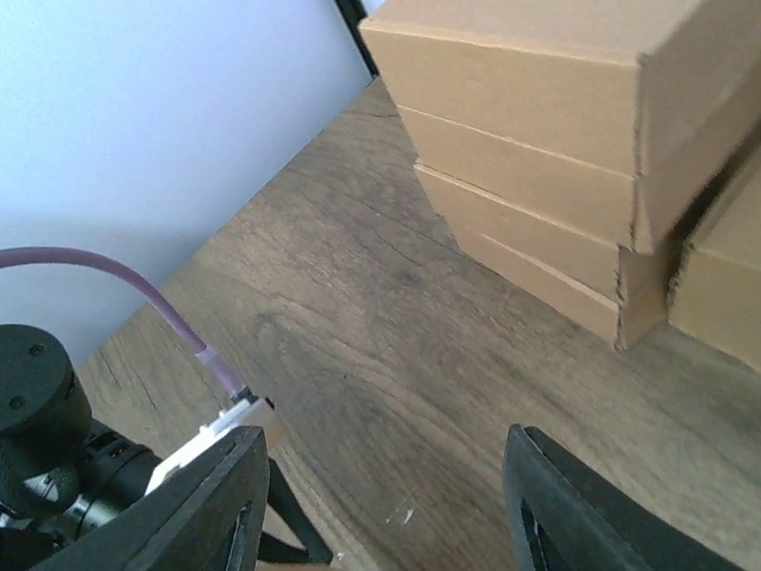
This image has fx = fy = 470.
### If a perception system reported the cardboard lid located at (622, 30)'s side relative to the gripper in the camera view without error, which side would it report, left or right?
right

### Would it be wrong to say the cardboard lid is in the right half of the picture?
no

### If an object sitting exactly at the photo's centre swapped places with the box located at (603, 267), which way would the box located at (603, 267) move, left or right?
left

